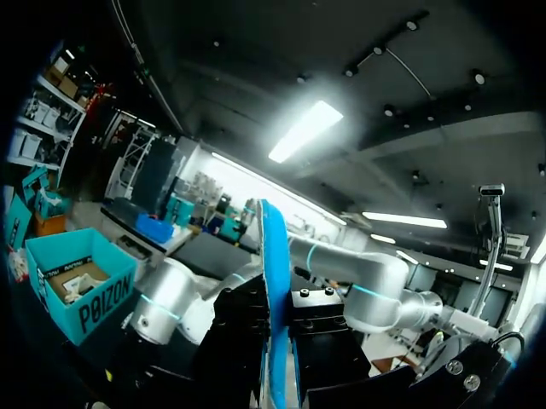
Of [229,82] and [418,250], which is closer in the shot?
[229,82]

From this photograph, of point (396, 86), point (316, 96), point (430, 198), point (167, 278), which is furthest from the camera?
point (430, 198)

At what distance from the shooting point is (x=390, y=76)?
1.223 metres

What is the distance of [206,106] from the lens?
335.6 centimetres

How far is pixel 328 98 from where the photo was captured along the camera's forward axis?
2.025 metres

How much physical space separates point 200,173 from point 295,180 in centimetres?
261.6

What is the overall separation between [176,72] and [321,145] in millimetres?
3328

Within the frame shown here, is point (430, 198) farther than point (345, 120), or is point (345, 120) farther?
point (430, 198)

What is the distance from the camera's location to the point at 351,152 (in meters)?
2.569

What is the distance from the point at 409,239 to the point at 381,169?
11.016 ft

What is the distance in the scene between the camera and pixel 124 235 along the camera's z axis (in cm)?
103.9

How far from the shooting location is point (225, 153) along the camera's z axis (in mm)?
4532

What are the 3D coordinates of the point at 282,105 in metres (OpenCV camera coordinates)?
(0.067, -1.686, 2.555)

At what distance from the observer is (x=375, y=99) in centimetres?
163.9

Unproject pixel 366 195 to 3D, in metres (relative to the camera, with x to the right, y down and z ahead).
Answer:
(2.103, -0.345, 3.962)

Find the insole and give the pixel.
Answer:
(273, 307)

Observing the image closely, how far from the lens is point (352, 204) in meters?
4.746

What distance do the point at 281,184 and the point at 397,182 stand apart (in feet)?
9.491
